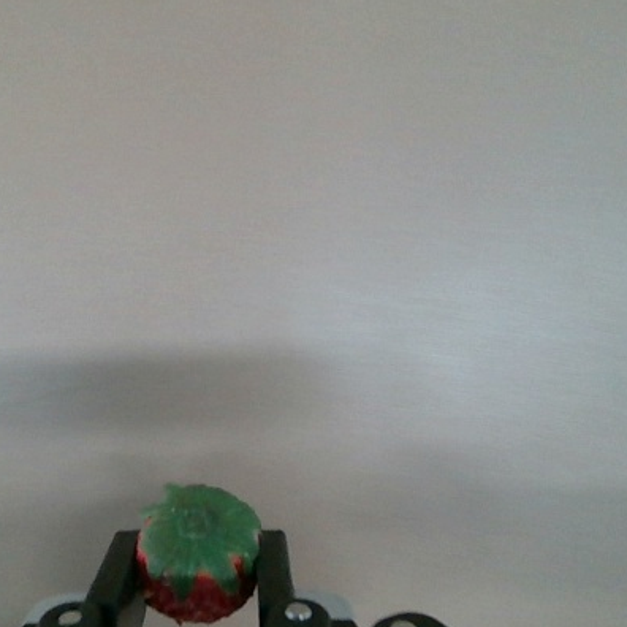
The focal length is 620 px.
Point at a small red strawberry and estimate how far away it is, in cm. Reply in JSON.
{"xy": [198, 540], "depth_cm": 14.7}
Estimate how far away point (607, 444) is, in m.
0.230
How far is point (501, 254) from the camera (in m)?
0.238
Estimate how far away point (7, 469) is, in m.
0.256
